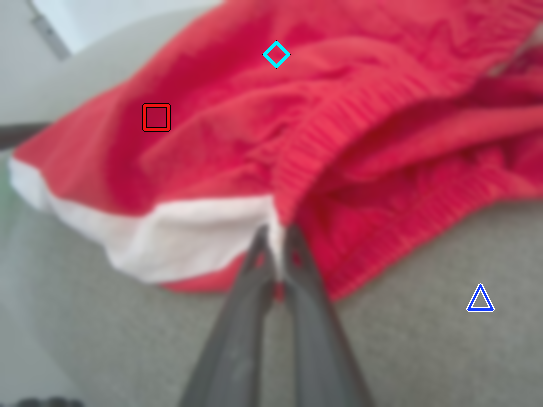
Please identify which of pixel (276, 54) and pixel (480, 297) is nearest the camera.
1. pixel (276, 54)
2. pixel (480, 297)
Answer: 2
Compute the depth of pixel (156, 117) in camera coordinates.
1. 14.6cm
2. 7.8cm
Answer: 1
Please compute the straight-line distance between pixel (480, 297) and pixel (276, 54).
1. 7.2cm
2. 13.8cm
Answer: 2
